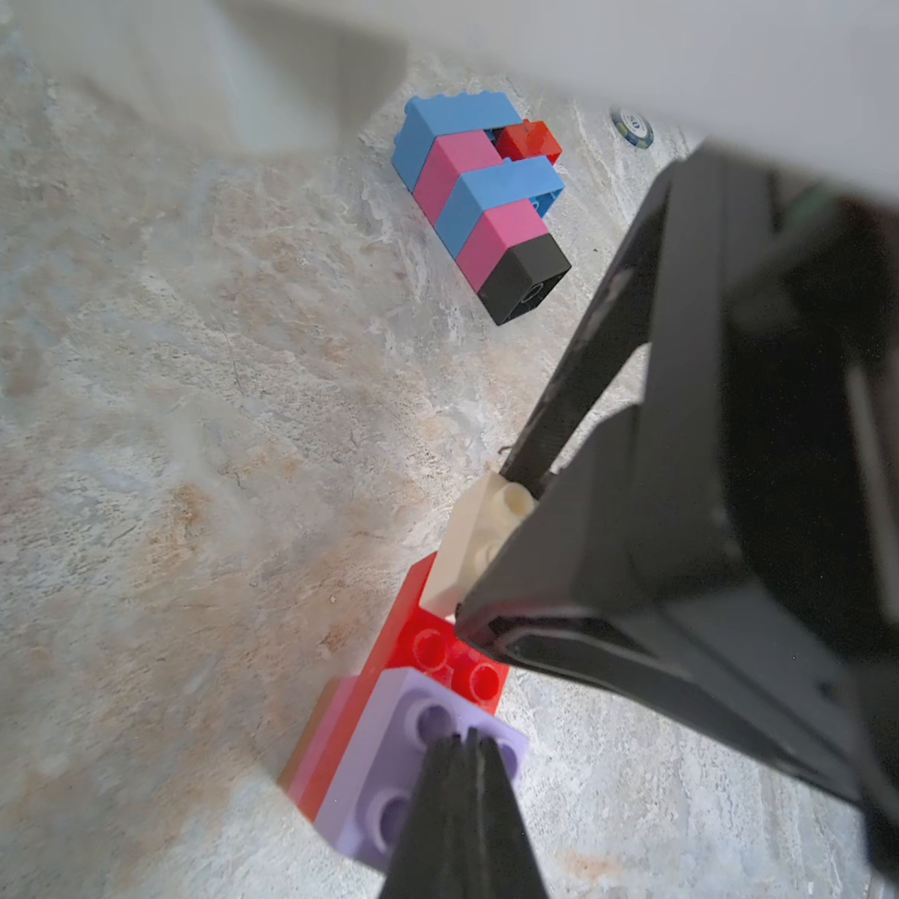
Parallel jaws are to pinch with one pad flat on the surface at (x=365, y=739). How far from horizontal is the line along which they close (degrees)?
1 degree

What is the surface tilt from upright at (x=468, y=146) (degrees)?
87 degrees

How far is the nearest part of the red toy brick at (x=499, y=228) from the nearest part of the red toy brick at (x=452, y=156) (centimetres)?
1.8 cm

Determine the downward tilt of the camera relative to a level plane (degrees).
56 degrees

